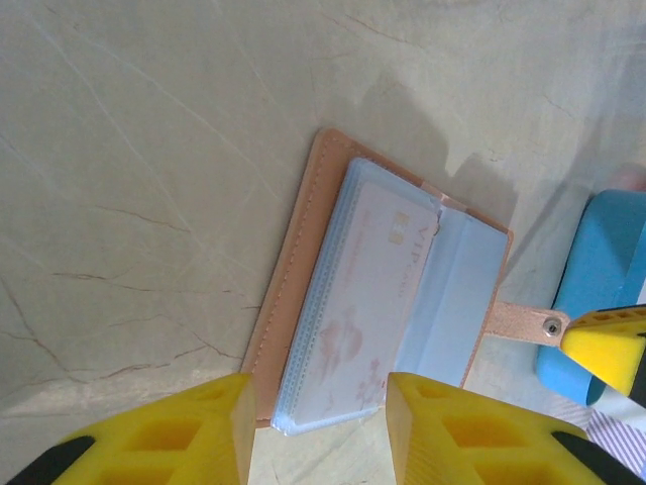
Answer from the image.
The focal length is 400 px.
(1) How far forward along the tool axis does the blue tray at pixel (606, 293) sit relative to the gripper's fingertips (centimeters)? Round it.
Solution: 19cm
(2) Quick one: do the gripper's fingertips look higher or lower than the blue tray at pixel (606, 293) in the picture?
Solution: lower
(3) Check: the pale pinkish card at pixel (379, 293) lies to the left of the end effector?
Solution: no
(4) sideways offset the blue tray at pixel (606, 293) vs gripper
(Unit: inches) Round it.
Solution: 9in to the right
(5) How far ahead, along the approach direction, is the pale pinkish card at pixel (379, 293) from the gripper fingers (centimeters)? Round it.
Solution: 6cm
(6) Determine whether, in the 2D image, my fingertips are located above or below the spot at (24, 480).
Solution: above
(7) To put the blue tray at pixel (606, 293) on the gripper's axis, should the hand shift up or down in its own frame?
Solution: down
